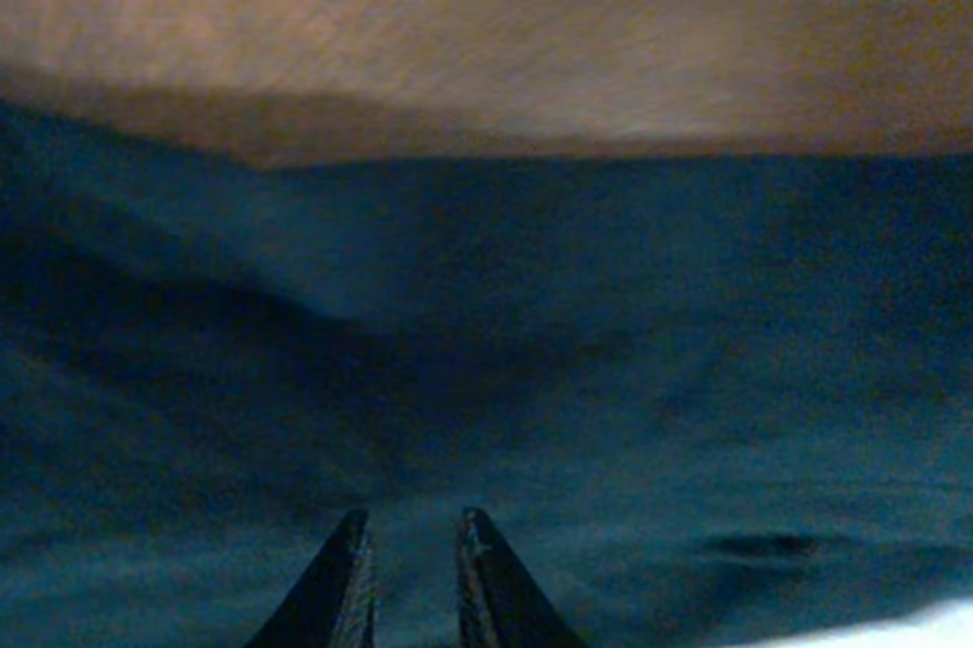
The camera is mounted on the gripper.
The gripper's remaining advance to be level with the garment at <782, 418> is 6.5 cm.
For the fingers to line up with the garment at <782, 418>, the hand should shift 10.1 cm to the right.
